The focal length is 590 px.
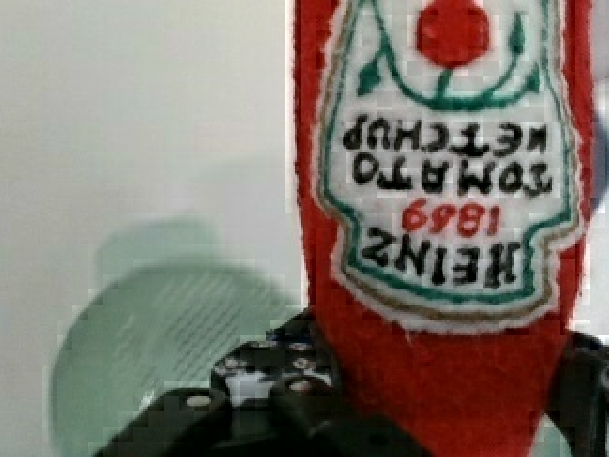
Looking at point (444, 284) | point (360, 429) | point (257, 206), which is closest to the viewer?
point (360, 429)

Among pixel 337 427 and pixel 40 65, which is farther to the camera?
pixel 40 65

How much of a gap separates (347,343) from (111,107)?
0.346 meters

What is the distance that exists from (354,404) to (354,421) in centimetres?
3.9

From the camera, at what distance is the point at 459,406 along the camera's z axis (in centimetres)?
12.6

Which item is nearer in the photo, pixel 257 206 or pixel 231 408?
pixel 231 408

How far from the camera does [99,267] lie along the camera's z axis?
0.423 m

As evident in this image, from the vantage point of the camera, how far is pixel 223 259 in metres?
0.420

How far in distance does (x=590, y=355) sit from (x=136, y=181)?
347 millimetres

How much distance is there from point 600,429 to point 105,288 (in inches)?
14.22

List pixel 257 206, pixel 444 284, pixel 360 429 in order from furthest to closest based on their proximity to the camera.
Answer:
pixel 257 206
pixel 444 284
pixel 360 429

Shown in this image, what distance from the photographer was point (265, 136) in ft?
1.360

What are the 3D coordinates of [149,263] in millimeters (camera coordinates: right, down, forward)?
(-111, 25, 421)

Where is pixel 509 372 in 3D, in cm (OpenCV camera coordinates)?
(4.3, 3.0, 12.6)

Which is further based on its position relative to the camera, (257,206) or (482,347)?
(257,206)

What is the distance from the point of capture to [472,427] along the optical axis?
0.127 m

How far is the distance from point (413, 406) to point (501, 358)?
0.83 inches

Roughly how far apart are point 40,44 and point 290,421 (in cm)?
40.2

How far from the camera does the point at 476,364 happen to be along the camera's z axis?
124mm

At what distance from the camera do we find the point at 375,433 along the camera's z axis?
8.6cm

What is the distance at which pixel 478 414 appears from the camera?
127mm

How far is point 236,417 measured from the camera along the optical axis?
10.8cm

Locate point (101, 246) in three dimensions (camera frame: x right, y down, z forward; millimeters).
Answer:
(-146, 13, 423)
